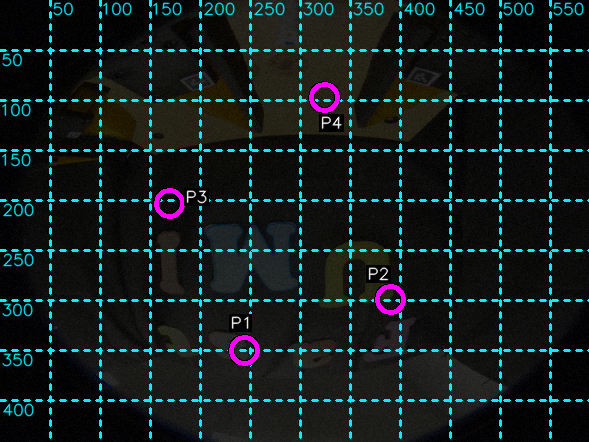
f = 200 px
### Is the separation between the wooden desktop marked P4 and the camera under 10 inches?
no

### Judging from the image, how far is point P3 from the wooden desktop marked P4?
About 29.1 inches.

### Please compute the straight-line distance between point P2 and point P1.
About 27.3 inches apart.

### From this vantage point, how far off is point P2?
Estimated at 27.6 inches.

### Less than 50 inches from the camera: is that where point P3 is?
yes

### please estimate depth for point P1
The depth is 26.6 inches.

